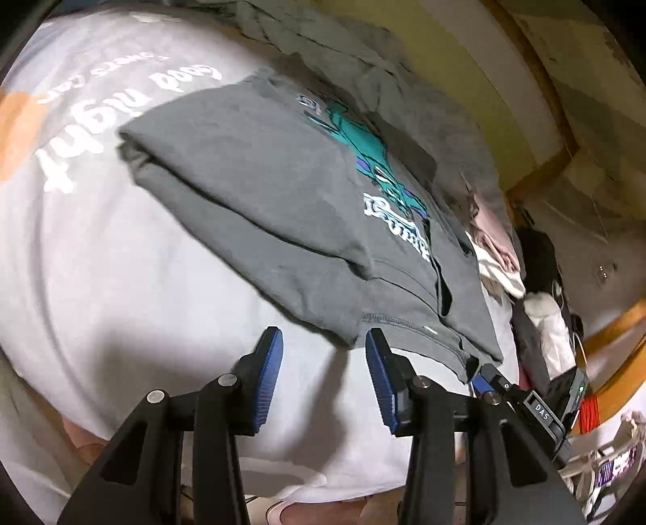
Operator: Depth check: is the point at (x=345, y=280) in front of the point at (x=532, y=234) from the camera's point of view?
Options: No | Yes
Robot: Yes
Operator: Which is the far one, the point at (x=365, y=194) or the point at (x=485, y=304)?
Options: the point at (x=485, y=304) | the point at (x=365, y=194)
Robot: the point at (x=485, y=304)
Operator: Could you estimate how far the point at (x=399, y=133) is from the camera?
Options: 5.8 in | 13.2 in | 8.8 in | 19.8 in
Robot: 19.8 in
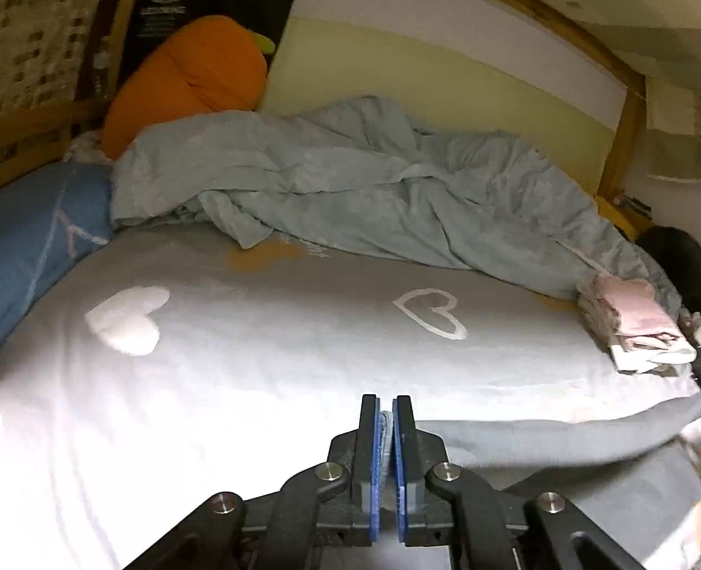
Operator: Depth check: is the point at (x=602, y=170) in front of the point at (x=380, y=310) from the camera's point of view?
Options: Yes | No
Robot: No
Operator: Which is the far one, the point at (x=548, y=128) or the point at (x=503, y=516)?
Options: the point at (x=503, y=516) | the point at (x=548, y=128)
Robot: the point at (x=548, y=128)
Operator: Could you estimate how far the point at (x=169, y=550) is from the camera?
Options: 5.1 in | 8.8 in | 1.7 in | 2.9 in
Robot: 1.7 in
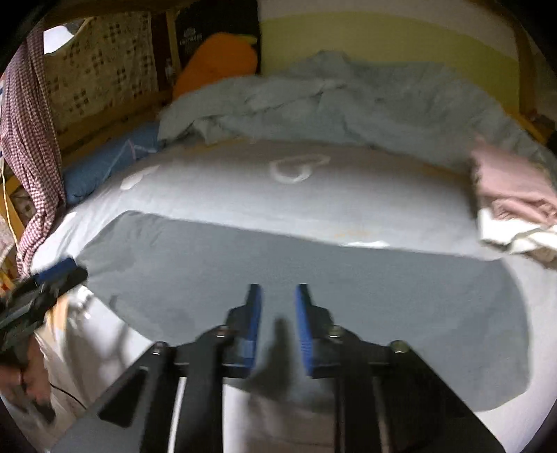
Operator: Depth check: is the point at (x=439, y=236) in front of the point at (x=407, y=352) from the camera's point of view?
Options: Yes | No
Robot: No
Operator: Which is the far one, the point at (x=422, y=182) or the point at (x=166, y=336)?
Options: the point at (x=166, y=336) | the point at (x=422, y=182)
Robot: the point at (x=422, y=182)
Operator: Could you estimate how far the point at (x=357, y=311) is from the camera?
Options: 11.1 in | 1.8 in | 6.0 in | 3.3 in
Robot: 6.0 in
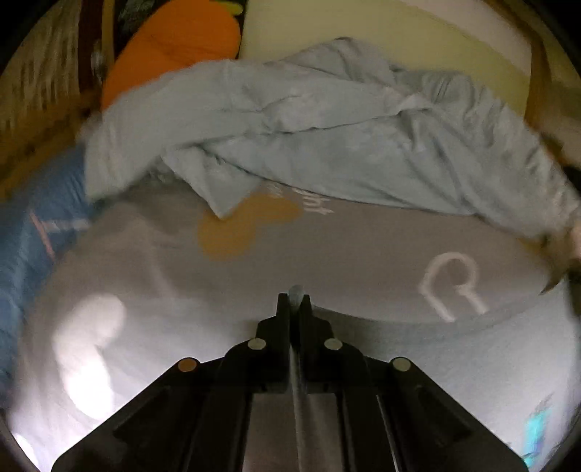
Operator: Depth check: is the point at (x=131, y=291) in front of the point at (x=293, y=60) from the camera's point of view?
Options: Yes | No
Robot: Yes
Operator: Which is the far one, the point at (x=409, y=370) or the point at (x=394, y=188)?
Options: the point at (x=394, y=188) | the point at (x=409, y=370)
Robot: the point at (x=394, y=188)
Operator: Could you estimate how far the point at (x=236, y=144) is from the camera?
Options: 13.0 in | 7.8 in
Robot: 13.0 in
